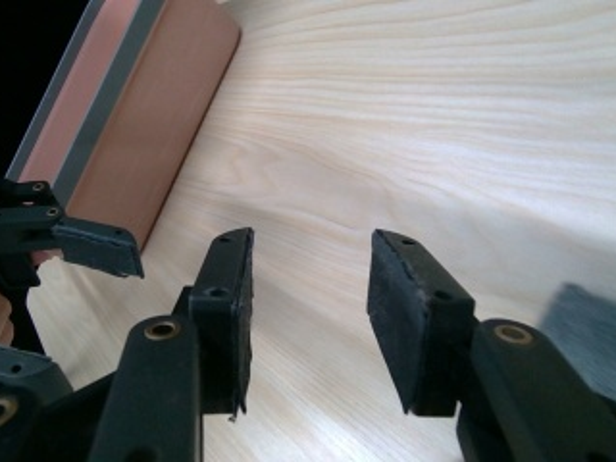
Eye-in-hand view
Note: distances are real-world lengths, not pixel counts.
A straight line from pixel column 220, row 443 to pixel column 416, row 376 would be 0.182 metres long.
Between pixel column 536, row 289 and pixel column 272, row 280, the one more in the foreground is pixel column 536, row 289.
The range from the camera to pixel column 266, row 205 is 0.266 metres.
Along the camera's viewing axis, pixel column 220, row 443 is 0.222 metres out.
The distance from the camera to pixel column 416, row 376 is 0.078 metres.
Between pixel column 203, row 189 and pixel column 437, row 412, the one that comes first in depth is pixel column 437, row 412.
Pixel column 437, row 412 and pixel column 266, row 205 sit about 0.199 metres from each other.
